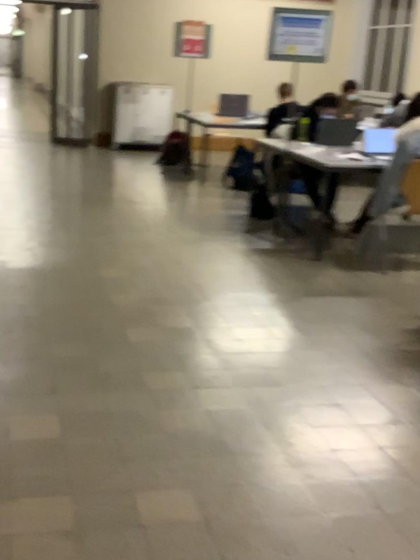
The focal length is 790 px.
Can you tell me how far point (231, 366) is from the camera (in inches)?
147

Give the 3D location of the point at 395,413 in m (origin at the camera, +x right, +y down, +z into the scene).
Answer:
(0.77, 0.56, 3.37)

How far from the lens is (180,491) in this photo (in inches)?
104

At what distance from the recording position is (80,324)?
4.07 m

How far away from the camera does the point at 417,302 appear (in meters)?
4.93

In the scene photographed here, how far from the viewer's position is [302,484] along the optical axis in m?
2.75

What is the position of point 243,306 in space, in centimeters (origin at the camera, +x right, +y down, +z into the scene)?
(19, 15, 461)

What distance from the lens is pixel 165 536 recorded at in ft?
7.81

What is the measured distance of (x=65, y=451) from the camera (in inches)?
111

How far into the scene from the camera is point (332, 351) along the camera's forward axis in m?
4.03

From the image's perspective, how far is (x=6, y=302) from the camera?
4294 mm
